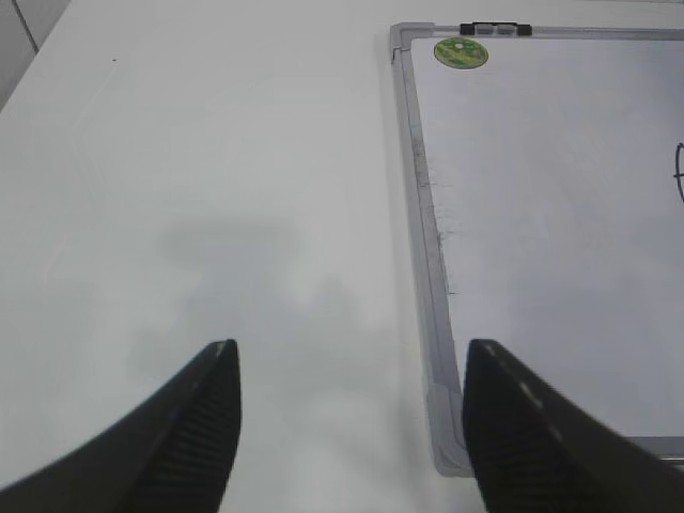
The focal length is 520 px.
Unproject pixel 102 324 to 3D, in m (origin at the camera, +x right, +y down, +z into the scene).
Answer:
(-0.157, 0.056, 0.346)

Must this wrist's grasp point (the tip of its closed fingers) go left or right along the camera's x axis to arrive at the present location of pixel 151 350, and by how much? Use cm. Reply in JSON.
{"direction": "left", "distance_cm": 12.3}

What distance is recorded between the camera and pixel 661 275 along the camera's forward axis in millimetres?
373

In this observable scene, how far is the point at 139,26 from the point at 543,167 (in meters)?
0.432

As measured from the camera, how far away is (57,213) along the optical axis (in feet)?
1.324

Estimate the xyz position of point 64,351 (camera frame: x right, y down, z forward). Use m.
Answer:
(-0.175, 0.071, 0.335)

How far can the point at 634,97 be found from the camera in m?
0.492

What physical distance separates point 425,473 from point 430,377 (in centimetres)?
5.5

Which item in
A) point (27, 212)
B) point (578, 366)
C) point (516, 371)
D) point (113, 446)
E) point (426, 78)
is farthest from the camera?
point (426, 78)

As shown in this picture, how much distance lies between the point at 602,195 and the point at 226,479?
1.294ft

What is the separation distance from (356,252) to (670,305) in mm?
216

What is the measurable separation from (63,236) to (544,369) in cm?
34.6

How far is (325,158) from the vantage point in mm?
444

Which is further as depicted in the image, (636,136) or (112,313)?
(636,136)

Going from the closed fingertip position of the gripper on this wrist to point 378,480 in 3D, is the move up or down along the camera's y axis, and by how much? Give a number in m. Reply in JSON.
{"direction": "down", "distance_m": 0.101}

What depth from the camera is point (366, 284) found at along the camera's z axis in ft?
1.209

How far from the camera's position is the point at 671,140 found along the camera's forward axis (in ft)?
1.502

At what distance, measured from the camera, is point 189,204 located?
41.1 cm

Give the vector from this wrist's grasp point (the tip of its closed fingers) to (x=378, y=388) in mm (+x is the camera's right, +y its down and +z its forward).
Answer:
(20, 60, 202)

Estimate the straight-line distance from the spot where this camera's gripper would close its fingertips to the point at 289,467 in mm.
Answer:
201

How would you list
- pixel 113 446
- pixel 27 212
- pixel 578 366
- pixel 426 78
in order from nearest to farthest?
pixel 113 446
pixel 578 366
pixel 27 212
pixel 426 78

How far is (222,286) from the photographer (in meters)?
0.365

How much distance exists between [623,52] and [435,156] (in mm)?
256

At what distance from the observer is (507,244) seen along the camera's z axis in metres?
0.387

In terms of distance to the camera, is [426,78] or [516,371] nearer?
[516,371]

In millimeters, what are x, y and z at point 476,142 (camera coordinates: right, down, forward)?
(115, -83, 453)

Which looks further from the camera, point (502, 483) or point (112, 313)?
point (112, 313)
